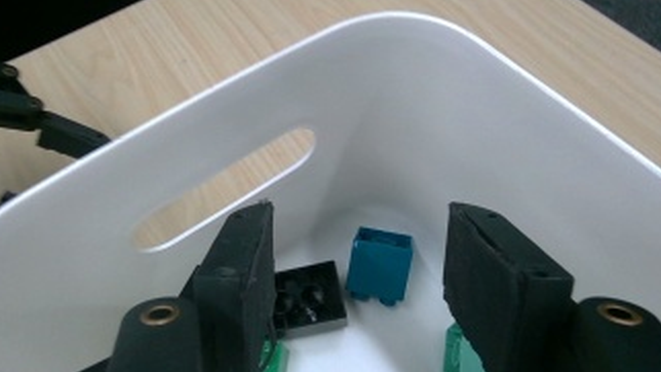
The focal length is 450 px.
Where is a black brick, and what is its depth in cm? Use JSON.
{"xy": [313, 301], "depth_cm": 22.7}
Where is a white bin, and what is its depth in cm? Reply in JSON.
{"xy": [526, 134], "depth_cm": 14.9}
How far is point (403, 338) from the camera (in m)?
0.240
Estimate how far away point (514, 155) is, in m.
0.159
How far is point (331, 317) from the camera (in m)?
0.223
